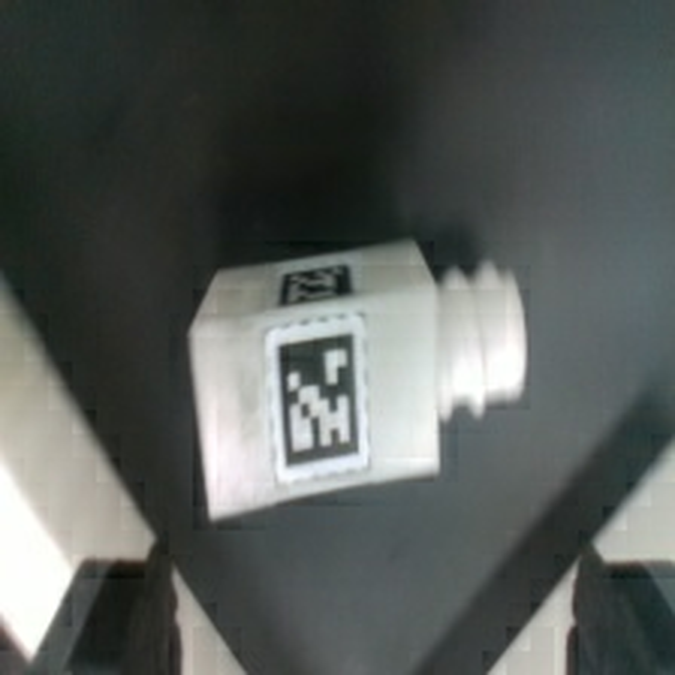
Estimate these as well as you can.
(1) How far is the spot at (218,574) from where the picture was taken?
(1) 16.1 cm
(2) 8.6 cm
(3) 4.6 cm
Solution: (1)
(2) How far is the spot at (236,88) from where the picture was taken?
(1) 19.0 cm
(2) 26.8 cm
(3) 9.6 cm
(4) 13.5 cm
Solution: (4)
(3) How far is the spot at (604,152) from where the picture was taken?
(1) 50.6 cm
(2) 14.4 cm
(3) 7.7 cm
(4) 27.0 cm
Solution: (2)
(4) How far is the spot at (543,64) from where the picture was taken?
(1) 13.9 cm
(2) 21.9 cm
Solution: (1)
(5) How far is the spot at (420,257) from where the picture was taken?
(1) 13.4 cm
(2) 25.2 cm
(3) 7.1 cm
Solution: (1)
